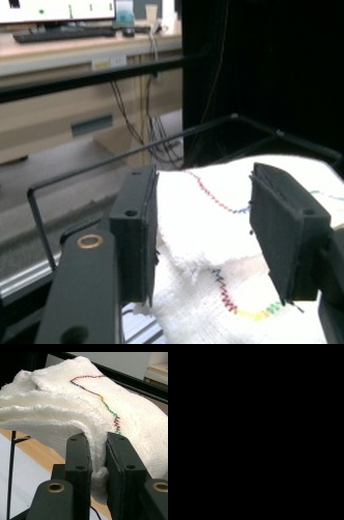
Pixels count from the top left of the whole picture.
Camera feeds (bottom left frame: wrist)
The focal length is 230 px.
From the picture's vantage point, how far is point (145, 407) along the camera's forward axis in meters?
0.125

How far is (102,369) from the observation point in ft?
3.855

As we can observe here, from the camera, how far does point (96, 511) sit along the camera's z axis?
428 millimetres

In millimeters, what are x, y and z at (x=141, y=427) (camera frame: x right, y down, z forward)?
(28, -4, 113)

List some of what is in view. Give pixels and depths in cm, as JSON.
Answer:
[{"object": "thin coloured zigzag stitch", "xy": [104, 398], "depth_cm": 13.9}]

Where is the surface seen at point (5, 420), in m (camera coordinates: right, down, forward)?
(-0.047, -0.009, 0.134)

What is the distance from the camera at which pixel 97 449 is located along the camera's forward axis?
0.105 metres

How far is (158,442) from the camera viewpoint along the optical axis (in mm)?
104

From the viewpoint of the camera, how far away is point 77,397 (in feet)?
0.431

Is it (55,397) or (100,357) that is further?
(100,357)

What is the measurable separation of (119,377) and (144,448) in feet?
3.521

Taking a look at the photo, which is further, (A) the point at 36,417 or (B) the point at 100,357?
(B) the point at 100,357

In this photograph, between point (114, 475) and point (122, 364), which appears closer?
point (114, 475)

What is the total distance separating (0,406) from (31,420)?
35 mm

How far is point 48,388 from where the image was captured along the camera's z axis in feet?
0.487

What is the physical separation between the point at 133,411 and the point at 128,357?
4.423ft

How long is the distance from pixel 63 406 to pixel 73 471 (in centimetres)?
6.0

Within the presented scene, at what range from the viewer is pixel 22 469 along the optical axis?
1.620 ft
